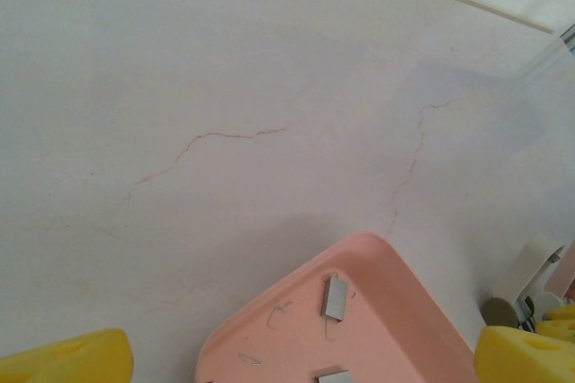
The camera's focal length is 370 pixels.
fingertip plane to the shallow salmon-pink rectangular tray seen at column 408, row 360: 10.0 centimeters
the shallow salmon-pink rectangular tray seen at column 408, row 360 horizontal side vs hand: right
